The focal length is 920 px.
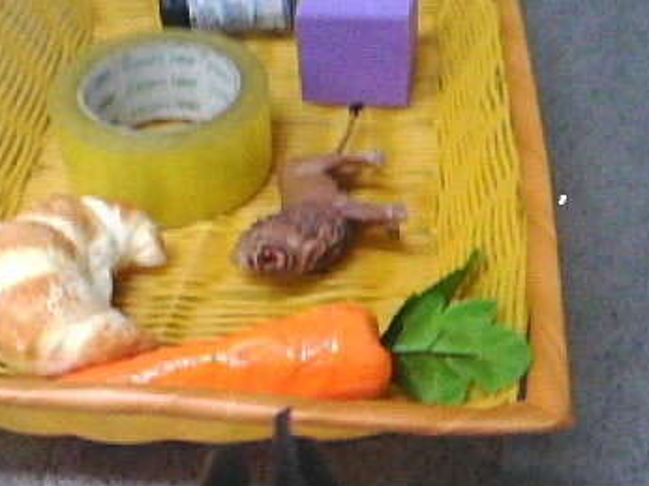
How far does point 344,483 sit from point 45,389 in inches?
4.91

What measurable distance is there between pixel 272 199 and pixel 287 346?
0.458 feet

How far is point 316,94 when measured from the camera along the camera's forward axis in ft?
1.711

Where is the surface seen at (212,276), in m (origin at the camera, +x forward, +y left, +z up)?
(0.424, 0.052, -0.016)

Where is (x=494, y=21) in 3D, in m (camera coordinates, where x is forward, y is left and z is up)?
(0.489, -0.087, 0.114)

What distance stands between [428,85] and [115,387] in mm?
303

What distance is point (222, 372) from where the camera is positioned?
1.118 feet

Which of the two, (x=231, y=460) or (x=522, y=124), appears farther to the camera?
(x=522, y=124)

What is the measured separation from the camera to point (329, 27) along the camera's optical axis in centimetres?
48.6

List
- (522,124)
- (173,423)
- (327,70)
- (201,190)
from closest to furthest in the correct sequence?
(173,423)
(522,124)
(201,190)
(327,70)

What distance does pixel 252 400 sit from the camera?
29.7 centimetres

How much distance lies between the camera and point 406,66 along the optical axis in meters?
0.499

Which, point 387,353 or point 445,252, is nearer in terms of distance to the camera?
point 387,353

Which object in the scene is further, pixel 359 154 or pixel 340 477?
pixel 359 154

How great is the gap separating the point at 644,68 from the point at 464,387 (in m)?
0.314

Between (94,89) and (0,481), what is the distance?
209mm

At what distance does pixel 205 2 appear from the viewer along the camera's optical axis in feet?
1.778

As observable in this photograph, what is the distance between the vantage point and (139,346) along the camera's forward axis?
0.362 metres

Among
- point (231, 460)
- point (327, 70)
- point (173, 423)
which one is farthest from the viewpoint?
point (327, 70)

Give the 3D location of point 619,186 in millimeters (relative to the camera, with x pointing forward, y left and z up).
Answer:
(489, -150, 29)

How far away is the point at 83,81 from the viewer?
461 millimetres

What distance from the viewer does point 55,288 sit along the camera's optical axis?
0.353m

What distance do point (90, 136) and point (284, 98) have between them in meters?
0.141
